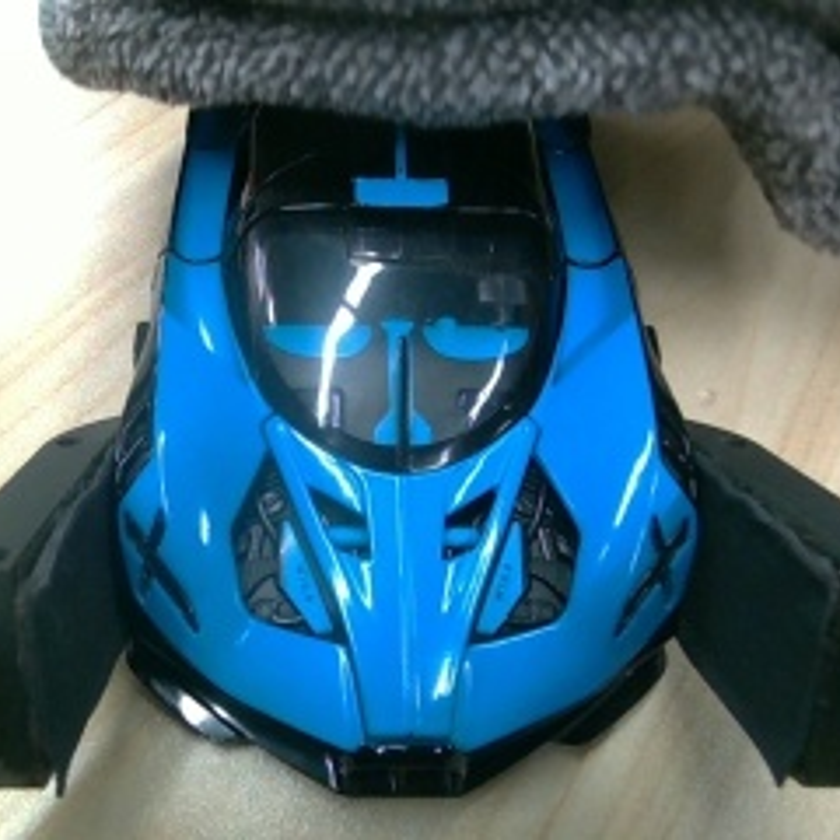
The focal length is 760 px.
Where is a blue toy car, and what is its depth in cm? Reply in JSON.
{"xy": [404, 477], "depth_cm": 7.8}
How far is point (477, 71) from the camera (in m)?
0.09
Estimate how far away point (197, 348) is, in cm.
8.4
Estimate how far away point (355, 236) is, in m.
0.09
